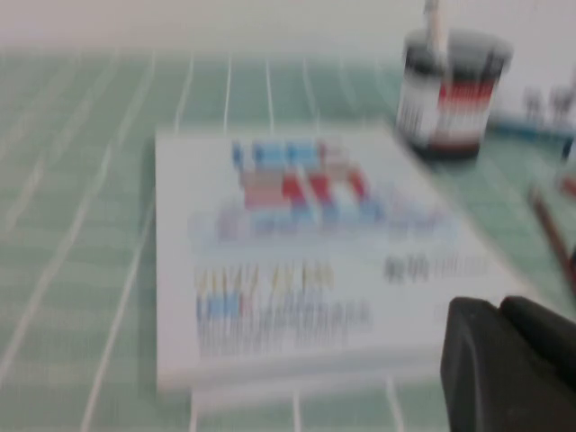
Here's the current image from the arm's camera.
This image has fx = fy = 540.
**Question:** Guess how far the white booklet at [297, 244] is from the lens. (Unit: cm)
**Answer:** 34.9 centimetres

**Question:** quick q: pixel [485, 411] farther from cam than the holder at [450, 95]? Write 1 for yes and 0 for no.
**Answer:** 0

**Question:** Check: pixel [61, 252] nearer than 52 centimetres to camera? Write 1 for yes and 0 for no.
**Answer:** 1

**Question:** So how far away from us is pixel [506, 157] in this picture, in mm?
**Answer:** 513 millimetres

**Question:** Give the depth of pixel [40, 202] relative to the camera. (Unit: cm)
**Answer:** 40.2 centimetres

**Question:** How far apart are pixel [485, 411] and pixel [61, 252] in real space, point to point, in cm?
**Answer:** 32.8 centimetres

